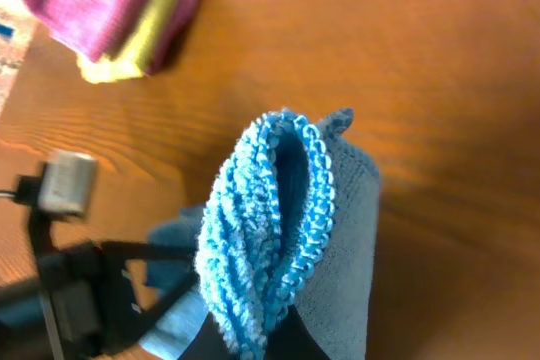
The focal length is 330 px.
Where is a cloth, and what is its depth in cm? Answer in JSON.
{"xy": [309, 175], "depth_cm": 8.2}
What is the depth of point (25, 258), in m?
0.45
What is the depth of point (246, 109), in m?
0.28
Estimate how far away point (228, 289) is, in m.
0.07
